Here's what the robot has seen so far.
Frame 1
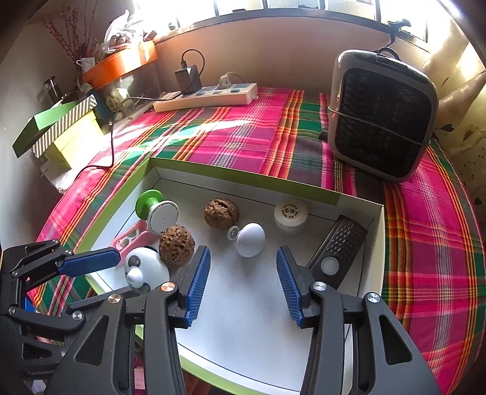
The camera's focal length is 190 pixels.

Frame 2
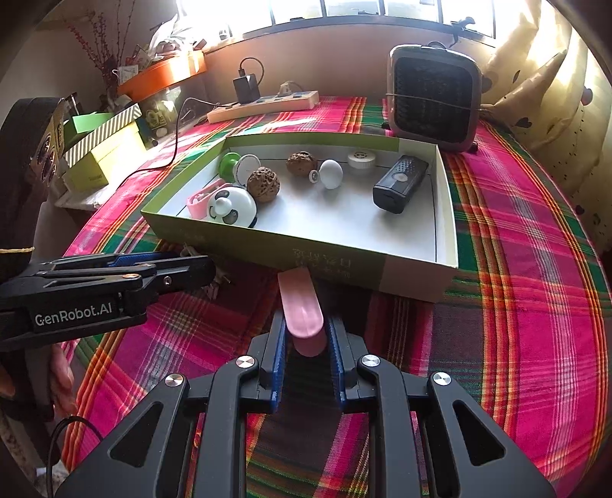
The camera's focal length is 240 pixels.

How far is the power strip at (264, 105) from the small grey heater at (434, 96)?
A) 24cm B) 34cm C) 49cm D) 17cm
B
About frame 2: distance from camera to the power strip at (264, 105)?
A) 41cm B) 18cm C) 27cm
A
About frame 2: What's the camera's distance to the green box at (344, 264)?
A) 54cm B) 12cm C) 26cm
B
